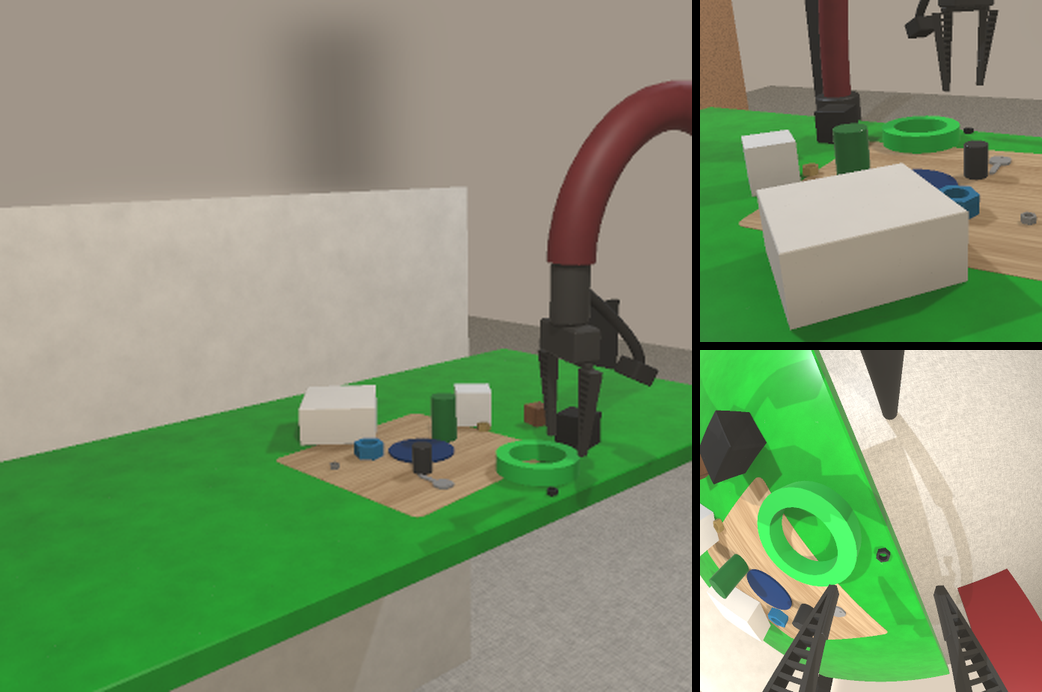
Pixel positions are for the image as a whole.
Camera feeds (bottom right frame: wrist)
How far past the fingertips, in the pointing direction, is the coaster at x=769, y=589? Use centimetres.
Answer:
6.5
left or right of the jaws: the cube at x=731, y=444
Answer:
left
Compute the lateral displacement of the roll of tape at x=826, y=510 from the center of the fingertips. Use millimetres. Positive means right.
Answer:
-48
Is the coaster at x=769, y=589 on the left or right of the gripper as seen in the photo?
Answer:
left
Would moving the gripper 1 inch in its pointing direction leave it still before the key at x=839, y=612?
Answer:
yes
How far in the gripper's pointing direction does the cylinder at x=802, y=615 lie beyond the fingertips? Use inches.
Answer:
1.7
